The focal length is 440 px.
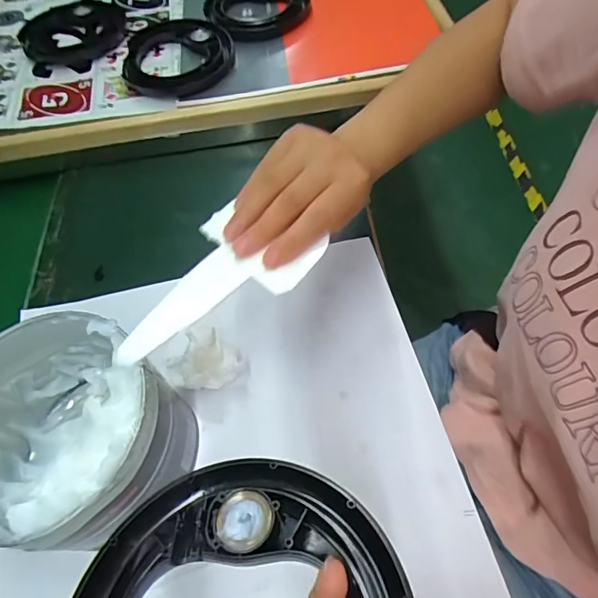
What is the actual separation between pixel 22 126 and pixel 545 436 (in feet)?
1.87

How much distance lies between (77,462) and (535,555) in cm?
32.9

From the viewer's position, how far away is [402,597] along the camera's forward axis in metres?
0.16

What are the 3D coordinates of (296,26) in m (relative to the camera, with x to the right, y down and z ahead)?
(-0.003, -0.339, 0.555)

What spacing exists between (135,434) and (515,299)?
9.20 inches

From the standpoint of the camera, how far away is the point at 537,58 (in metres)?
0.31

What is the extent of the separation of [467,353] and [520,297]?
0.573 feet

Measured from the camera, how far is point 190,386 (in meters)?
0.34

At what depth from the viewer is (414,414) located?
33.0 cm

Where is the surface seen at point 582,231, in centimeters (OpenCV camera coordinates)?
(14.6, -3.5, 22.9)

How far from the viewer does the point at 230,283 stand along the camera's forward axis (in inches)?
11.12

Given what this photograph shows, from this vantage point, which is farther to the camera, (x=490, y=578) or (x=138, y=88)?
(x=138, y=88)

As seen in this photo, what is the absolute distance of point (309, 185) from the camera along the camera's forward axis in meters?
0.29

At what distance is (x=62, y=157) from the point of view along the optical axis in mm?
479

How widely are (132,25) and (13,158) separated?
0.774 ft

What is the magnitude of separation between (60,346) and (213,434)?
0.13 metres

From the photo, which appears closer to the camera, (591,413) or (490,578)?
(591,413)

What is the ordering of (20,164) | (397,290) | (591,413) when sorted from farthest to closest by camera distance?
(397,290) → (20,164) → (591,413)

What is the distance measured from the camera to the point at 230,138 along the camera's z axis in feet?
1.65

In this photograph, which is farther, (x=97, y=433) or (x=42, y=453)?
(x=42, y=453)

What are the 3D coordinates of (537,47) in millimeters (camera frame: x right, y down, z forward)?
(166, -176, 311)

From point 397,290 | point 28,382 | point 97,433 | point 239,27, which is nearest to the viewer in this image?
point 97,433

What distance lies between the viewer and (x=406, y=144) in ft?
1.25
